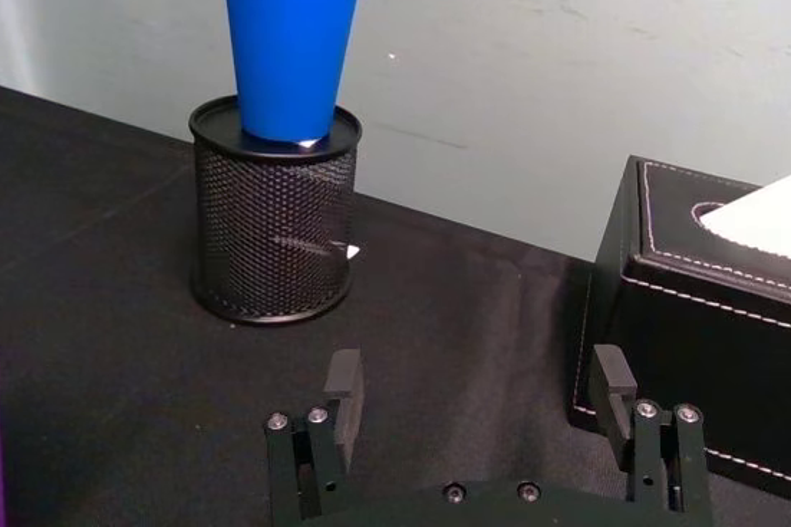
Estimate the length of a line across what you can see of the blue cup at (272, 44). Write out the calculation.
Actual size ~ 5.0 cm
Endpoints: (231, 37), (343, 56)
Apparent size = sqrt((343 - 231)**2 + (56 - 37)**2) = 114 px
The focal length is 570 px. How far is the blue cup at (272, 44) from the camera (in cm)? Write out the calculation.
Depth = focal length * actual size / apparent size = 570 * 5.0 / 114 = 25.0 cm
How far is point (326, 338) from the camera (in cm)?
29.1
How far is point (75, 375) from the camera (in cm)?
24.5
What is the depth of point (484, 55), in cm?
63.8
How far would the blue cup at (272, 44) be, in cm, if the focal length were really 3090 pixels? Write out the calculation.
Depth = focal length * actual size / apparent size = 3090 * 5.0 / 114 = 135.5 cm
